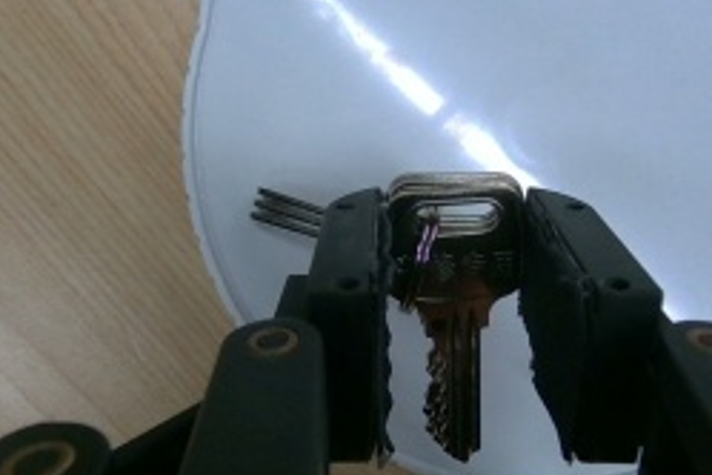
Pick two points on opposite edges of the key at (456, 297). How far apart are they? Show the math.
True span ~ 4.7 cm
Edges: (456, 175), (456, 456)
Span in the image = 456 - 175 = 281 px
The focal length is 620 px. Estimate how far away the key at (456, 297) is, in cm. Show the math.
Distance from the camera = focal length * true span / span in the image = 620 * 4.7 / 281 = 10.4 cm
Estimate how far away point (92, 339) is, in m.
0.16
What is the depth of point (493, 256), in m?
0.10
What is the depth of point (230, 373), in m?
0.07
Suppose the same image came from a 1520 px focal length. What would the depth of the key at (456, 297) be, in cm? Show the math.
Distance from the camera = focal length * true span / span in the image = 1520 * 4.7 / 281 = 25.4 cm
